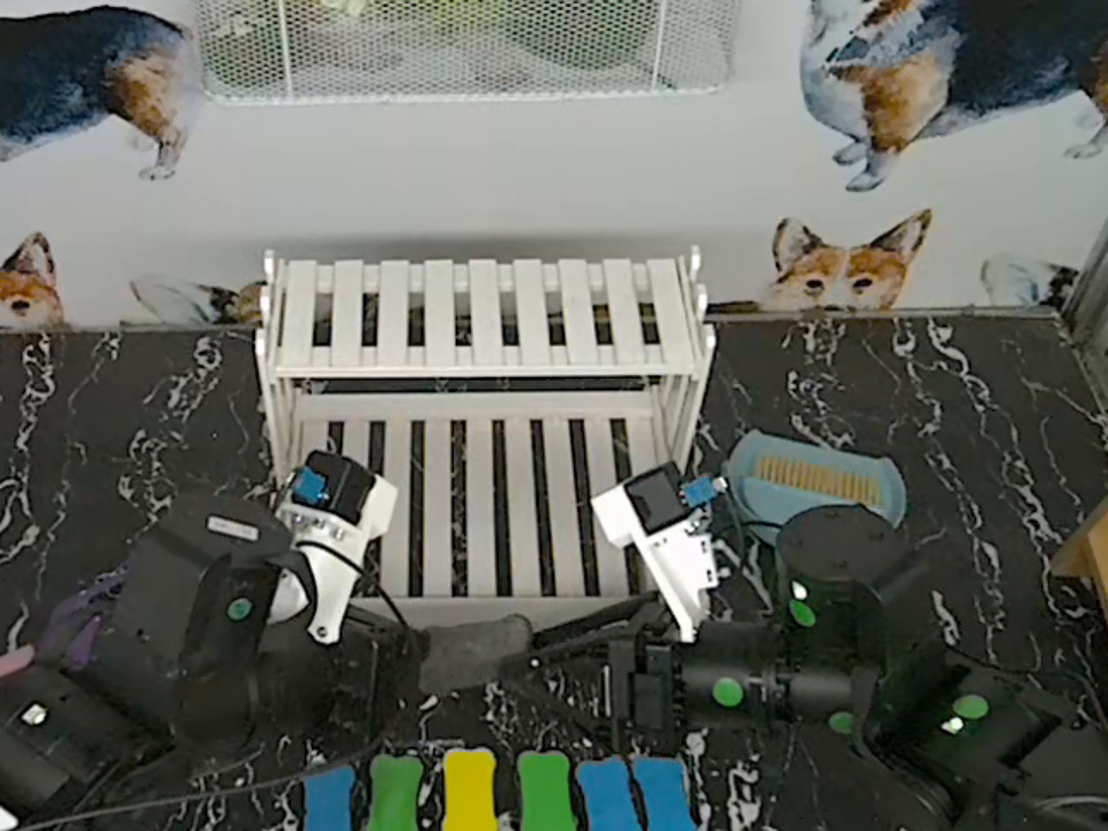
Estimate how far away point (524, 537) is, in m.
0.925
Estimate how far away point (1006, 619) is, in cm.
102.8
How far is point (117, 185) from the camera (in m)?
1.144
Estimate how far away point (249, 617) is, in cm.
56.4
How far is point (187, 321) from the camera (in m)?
1.281
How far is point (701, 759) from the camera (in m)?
0.953
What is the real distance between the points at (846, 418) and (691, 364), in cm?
40.1
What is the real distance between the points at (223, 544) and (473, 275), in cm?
39.2
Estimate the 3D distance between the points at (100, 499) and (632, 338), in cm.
51.6
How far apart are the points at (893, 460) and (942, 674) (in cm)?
51.3
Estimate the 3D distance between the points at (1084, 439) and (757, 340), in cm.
30.3
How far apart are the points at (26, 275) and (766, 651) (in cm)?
84.3
